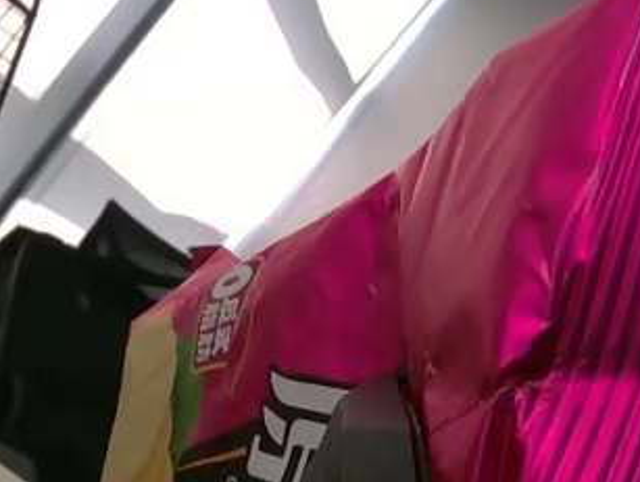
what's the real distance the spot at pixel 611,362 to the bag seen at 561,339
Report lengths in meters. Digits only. 0.005
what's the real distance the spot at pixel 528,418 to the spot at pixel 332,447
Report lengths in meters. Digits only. 0.022
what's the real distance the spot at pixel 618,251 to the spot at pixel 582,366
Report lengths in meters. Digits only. 0.010
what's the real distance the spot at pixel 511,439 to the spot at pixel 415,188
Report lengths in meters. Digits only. 0.050
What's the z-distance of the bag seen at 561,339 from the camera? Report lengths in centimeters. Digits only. 6.9
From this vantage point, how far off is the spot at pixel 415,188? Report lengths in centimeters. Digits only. 11.1
